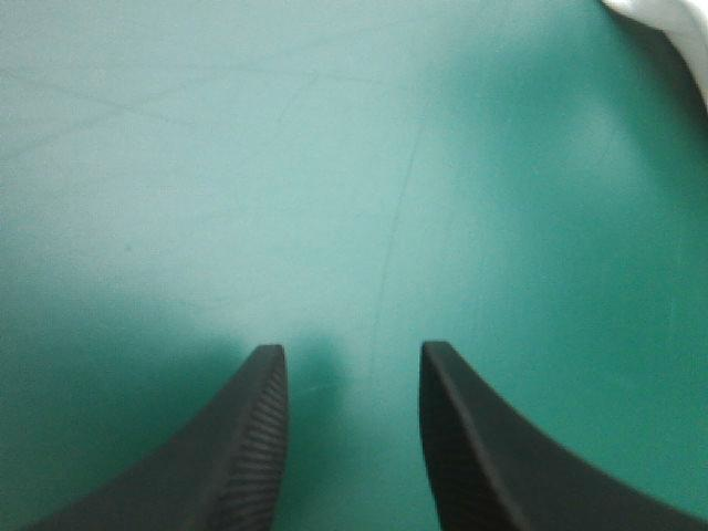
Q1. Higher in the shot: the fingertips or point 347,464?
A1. The fingertips.

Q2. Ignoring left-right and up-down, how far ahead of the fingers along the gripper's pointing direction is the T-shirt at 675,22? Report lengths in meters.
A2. 0.111 m.

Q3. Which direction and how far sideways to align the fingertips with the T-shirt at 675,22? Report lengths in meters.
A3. Right 0.116 m.

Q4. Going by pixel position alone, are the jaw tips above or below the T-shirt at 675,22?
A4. Below.

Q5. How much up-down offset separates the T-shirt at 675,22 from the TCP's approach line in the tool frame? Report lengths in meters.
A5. Up 0.074 m.

